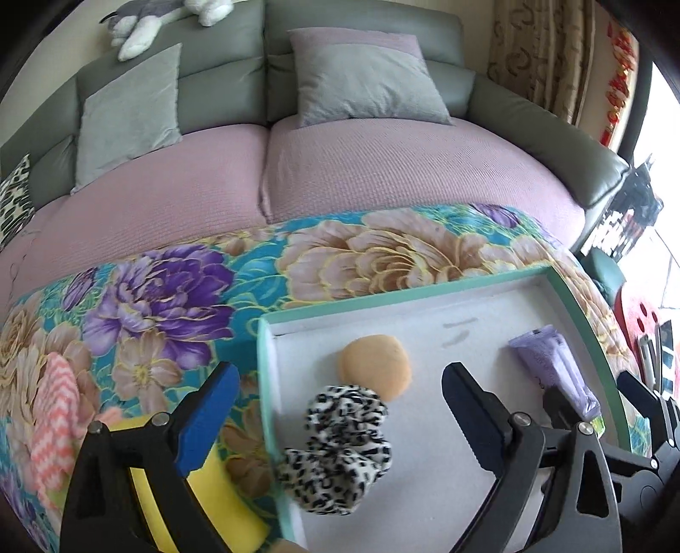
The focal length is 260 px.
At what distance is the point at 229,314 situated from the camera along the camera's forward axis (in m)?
0.21

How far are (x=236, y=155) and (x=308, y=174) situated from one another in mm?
198

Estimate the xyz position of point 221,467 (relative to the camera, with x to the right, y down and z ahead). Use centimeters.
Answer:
(-8.0, 11.9, 13.7)

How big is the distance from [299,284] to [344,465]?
158 mm

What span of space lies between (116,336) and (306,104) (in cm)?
59.6

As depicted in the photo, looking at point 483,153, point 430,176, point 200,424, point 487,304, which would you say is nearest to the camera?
point 200,424

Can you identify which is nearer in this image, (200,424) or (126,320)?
(200,424)

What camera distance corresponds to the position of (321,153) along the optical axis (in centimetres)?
41.0

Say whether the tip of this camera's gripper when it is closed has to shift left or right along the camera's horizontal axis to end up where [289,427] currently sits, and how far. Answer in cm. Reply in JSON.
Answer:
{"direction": "left", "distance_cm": 3.3}

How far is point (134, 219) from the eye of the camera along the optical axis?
30.8 centimetres

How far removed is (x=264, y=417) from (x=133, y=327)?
0.17 metres

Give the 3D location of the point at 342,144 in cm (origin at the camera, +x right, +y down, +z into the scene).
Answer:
(0.6, -27.6, 43.0)

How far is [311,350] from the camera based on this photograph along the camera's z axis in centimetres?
19.4

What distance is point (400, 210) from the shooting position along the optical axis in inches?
12.20

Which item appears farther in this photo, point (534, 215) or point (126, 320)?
point (534, 215)

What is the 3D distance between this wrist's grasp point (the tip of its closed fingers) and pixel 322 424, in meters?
0.04

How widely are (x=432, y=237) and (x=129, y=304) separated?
1.127ft

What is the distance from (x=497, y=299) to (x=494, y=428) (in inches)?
7.47

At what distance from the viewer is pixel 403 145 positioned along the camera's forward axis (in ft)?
1.42

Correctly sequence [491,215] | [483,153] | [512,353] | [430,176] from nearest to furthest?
[512,353] → [491,215] → [430,176] → [483,153]

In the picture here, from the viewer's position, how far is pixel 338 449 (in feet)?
0.40

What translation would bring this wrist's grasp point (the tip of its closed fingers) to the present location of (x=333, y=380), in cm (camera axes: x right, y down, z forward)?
(-0.3, 2.7, 5.0)

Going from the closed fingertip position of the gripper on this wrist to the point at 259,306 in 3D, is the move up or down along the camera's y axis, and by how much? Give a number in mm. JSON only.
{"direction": "up", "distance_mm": 23}

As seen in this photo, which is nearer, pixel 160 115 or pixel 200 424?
pixel 200 424

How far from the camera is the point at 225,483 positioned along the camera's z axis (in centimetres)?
12.4

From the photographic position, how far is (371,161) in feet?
1.28

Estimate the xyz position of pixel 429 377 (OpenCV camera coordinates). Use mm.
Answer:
(68, 63, 180)
